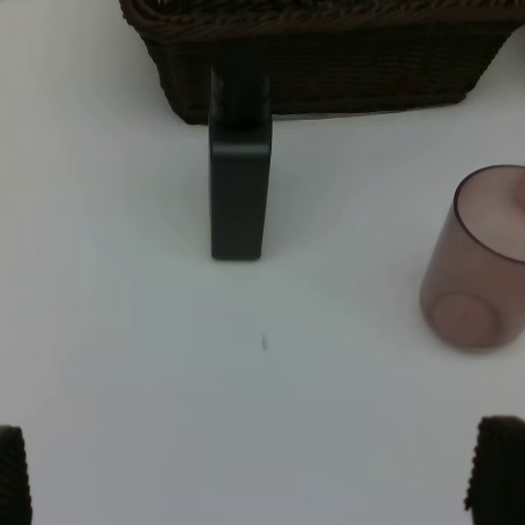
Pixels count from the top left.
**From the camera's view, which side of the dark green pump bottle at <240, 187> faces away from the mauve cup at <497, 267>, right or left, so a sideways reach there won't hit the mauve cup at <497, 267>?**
left

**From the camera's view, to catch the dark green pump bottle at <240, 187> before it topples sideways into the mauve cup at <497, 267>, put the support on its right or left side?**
right

